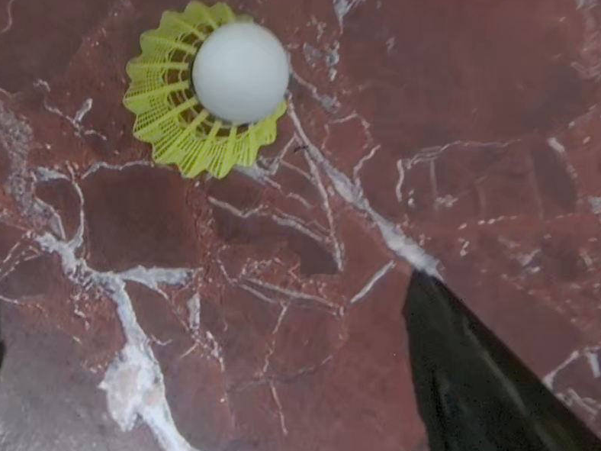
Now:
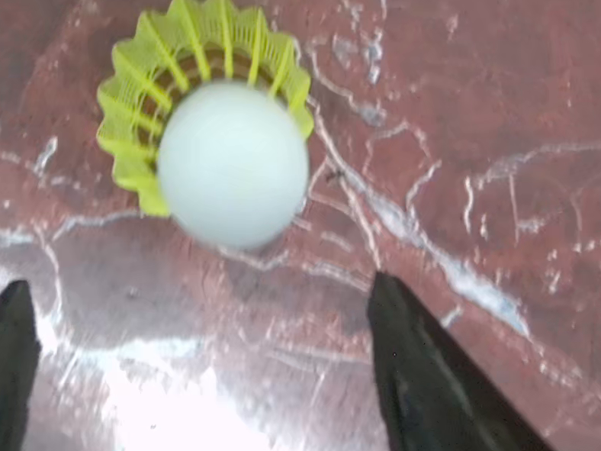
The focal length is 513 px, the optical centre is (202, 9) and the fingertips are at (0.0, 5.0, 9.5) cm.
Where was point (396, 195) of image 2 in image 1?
[346, 168]
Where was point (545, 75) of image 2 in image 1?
[456, 88]
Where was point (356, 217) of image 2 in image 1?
[315, 182]
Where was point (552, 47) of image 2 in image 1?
[461, 68]
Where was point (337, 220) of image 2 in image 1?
[301, 183]
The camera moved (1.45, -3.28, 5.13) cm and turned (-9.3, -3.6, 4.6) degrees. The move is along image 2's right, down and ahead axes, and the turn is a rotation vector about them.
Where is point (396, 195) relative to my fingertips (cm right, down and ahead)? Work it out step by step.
Match in image 1: (346, 168)
Lens distortion: small
Without the rotation = (346, 168) rotated by (9.3, 3.6, -4.6) degrees = (385, 70)
Parallax in y = 70 − 195 = -125 px
Pixels from centre = 70 − 9 = 61 px
Depth = (focal length × move down − pixels from centre × move ahead) / parallax = (513 × (-3.28) − 61 × 5.13) / (-125) = (-1682.64 − 312.93) / (-125) = -1995.57 / (-125) = 16.0 cm
Right of the camera ≈ 6.0 cm
Down from the camera ≈ 5.4 cm
From the fingertips = (right, down, depth) − fingertips = (6.0, 5.4, 16.0) − (0.0, 5.0, 9.5) = (6.0, 0.4, 6.5) cm
Between the fingers? no
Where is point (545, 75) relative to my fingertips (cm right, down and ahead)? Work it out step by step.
Match in image 1: (456, 88)
Lens distortion: small
Without the rotation = (456, 88) rotated by (9.3, 3.6, -4.6) degrees = (497, -17)
Parallax in y = -17 − 75 = -92 px
Pixels from centre = -17 − 9 = -26 px
Depth = (focal length × move down − pixels from centre × move ahead) / parallax = (513 × (-3.28) − (-26) × 5.13) / (-92) = (-1682.64 − (-133.38)) / (-92) = -1549.26 / (-92) = 16.8 cm
Right of the camera ≈ 11.2 cm
Down from the camera ≈ 2.0 cm
From the fingertips = (right, down, depth) − fingertips = (11.2, 2.0, 16.8) − (0.0, 5.0, 9.5) = (11.2, -3.0, 7.3) cm
Between the fingers? no
